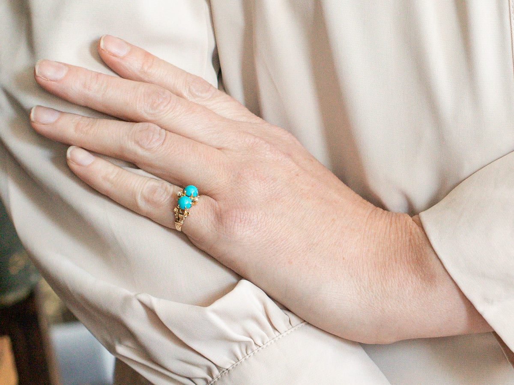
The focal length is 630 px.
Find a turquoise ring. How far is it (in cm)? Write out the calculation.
Pixel: (184, 205)
Endpoints: (175, 228), (192, 185)
Size in the image = √((192 − 175)² + (228 − 185)²) = 46 px
Actual size ≈ 1.7 cm
Distance from the camera = focal length × actual size / size in the image = 630 × 1.7 / 46 = 23.3 cm
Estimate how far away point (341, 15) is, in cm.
23.4
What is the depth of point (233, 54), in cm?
26.6
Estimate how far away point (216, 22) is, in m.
0.261
